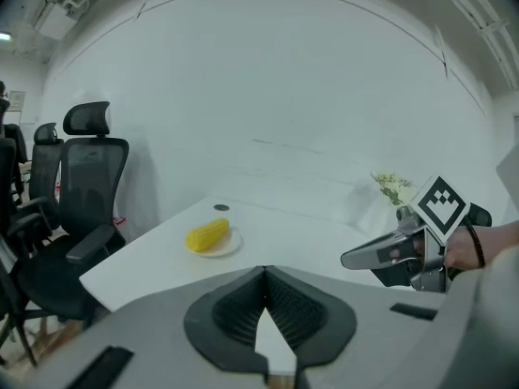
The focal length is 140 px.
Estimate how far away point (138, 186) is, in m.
0.764
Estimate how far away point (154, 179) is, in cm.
73.8
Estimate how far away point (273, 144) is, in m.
0.631
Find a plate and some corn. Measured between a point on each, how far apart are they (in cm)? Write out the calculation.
Plate: at (229, 246), depth ≈ 35.4 cm
Corn: at (206, 234), depth ≈ 32.0 cm
Gap in the image plane ≈ 6.0 cm
Depth gap = 35.4 - 32.0 = 3.4 cm
Straight-line distance = sqrt(gap in the image plane^2 + depth gap^2) = sqrt(6.0^2 + 3.4^2) = 6.9 cm
